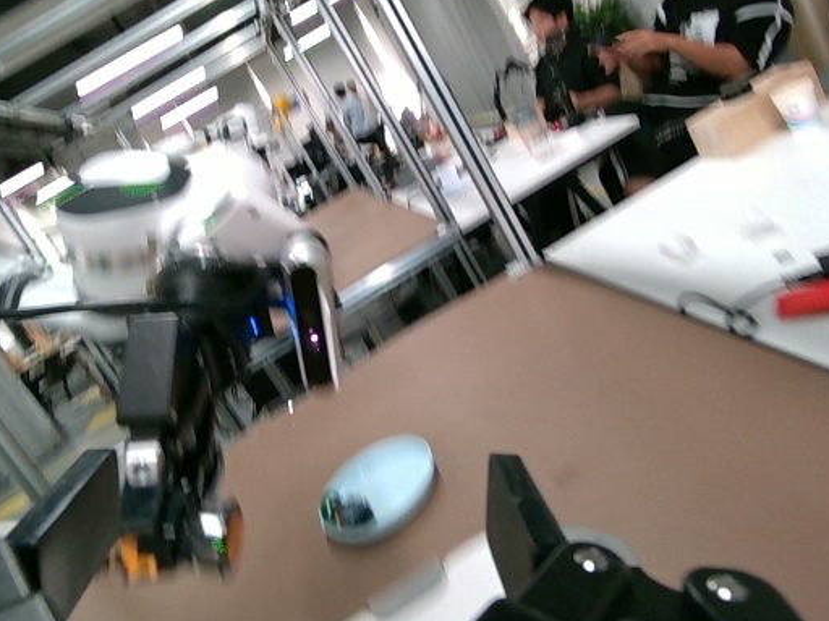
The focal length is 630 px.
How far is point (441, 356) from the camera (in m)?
1.267
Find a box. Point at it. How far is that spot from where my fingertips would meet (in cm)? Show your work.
Where the fingertips would meet: at (309, 466), depth ≈ 16.4 cm
Box: at (729, 126), depth ≈ 134.5 cm
Ahead = object depth - fingertip depth = 134.5 - 16.4 = 118.1 cm
Right of the fingertips ≈ 83.1 cm
Down from the fingertips ≈ -30.2 cm
Total distance = √(ahead² + right² + down²) = √(118.1² + 83.1² + (-30.2)²) = 147.5 cm
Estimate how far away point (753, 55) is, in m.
2.328
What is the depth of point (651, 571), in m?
0.578
